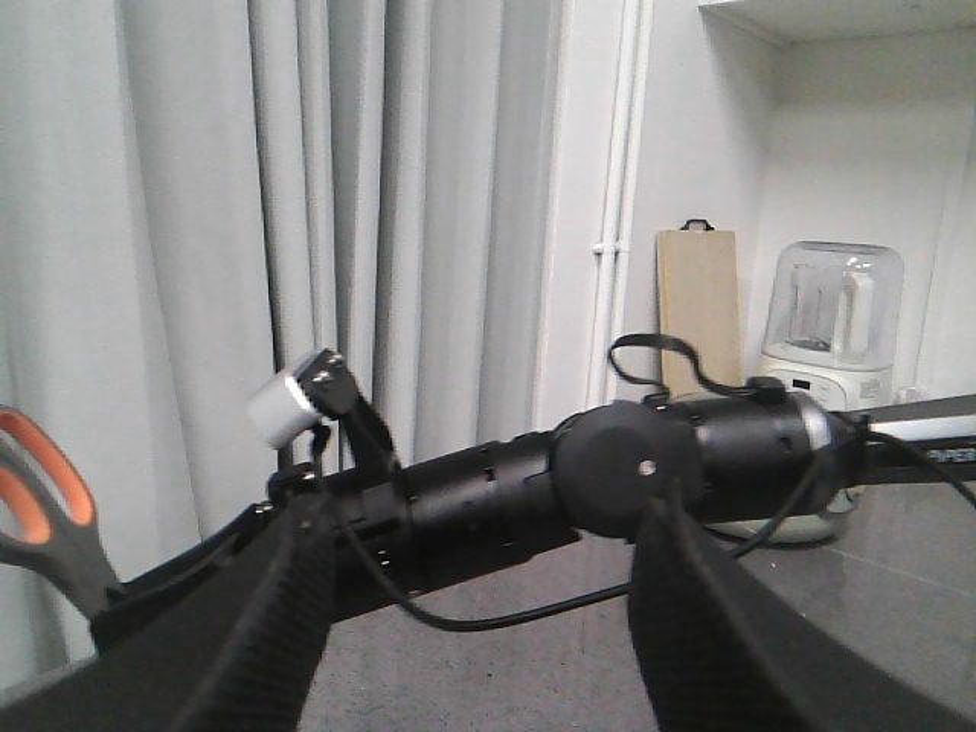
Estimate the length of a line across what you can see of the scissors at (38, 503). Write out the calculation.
Physical size ≈ 8.9 cm
Opposite edges: (8, 407), (69, 600)
Size in pixels = √((69 - 8)² + (600 - 407)²) = 202 px
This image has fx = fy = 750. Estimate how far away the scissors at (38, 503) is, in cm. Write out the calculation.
Distance from the camera = focal length · physical size / size in pixels = 750 · 8.9 / 202 = 33.0 cm
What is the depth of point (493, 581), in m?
0.799
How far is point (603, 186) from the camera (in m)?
1.118
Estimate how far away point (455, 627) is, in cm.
36.5
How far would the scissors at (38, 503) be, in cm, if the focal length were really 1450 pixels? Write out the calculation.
Distance from the camera = focal length · physical size / size in pixels = 1450 · 8.9 / 202 = 63.9 cm
